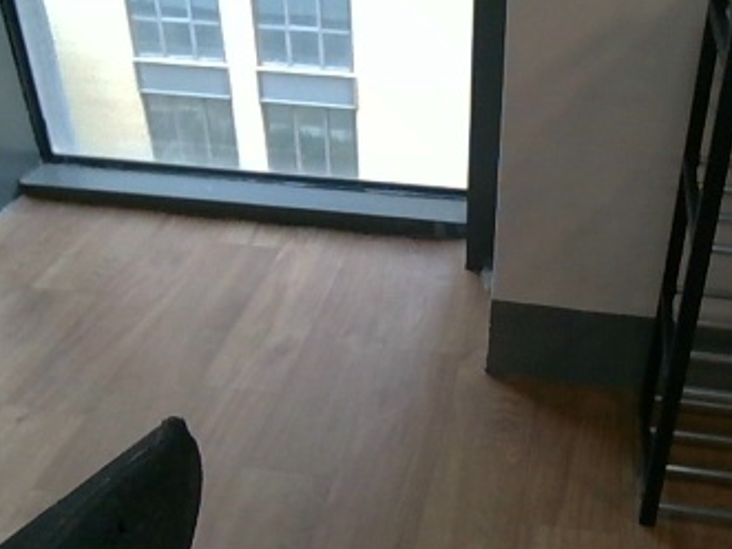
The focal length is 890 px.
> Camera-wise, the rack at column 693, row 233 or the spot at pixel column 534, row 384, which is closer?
the rack at column 693, row 233
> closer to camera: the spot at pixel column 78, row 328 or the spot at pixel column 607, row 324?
the spot at pixel column 607, row 324
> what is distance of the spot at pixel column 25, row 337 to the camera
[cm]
108.1 cm
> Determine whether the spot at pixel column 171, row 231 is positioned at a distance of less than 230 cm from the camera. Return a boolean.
true
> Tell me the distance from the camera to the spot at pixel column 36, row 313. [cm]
112.5 cm
